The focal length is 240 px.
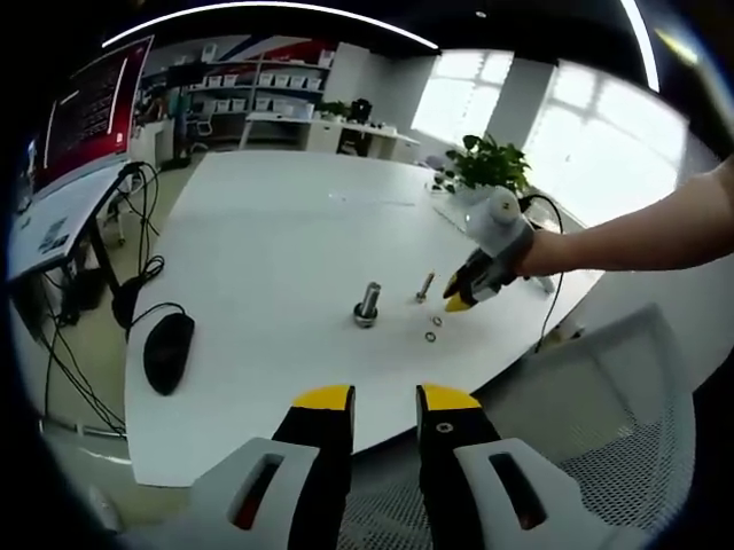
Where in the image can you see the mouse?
(168, 351)

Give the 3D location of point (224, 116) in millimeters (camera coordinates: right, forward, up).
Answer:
(-3378, 3460, 3480)

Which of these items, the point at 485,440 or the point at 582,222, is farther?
the point at 582,222

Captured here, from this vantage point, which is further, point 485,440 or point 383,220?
point 383,220

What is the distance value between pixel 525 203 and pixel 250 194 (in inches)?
24.99

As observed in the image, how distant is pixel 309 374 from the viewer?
0.27 m

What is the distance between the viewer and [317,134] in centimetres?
260.8

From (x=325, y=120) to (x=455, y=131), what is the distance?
2.01 m

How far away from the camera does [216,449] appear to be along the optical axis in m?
0.16

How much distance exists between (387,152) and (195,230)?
342.7 centimetres

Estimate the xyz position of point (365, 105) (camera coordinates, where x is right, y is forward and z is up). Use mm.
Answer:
(-283, 3253, 2856)

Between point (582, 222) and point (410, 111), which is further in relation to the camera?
point (410, 111)

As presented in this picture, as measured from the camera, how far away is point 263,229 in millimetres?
458

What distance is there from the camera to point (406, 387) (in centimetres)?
28.9

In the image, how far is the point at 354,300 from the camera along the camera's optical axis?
0.38 m

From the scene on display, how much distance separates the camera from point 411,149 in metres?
3.23

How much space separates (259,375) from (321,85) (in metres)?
5.83

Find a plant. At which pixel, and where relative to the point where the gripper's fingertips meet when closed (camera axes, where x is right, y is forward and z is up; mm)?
[487, 160], offset (483, 812, 589)

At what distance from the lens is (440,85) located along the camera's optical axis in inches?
125.80
